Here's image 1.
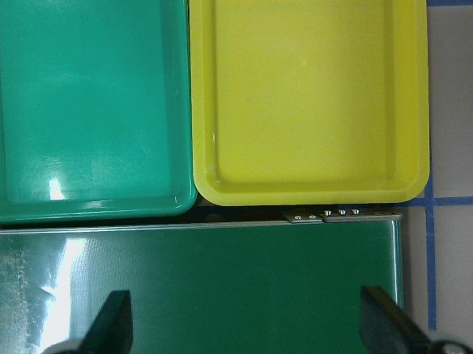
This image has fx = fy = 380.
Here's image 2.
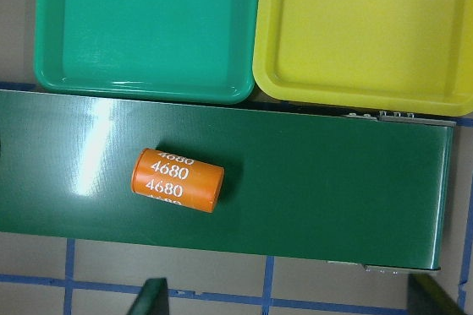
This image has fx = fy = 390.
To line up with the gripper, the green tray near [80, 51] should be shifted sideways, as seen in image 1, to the right.
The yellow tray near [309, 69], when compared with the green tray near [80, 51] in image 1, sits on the right.
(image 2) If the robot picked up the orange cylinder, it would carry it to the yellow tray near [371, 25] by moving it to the right in the frame.
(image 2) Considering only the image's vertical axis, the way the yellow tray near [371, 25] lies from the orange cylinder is up.
